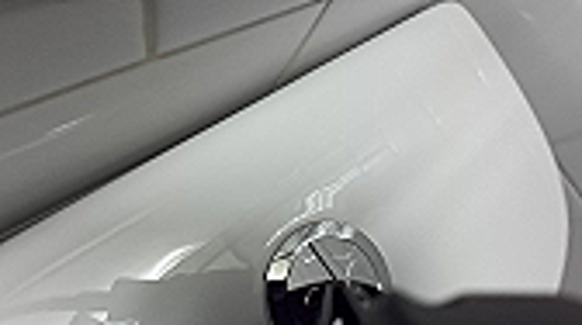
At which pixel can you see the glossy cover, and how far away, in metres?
[417, 146], 0.181 metres

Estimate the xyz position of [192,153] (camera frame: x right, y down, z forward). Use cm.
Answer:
(-4.2, -0.8, 13.9)

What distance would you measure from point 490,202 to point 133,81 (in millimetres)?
197

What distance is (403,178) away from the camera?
0.170 metres

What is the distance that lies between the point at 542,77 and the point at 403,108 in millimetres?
162

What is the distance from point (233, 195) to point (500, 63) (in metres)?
0.231

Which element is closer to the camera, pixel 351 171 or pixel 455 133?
pixel 351 171

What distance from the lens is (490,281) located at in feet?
0.549

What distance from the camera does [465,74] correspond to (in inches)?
8.55

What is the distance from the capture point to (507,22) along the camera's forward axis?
0.835 feet

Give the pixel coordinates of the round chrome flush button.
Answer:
(327, 267)

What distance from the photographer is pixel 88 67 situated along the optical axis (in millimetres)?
81

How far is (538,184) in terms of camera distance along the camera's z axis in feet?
0.674

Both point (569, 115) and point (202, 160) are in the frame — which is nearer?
point (202, 160)

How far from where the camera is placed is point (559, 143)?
0.880 ft

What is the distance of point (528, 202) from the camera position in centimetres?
19.7

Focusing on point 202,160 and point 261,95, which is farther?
point 261,95

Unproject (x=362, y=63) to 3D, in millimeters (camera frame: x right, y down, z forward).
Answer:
(46, -66, 190)

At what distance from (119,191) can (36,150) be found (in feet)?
0.113
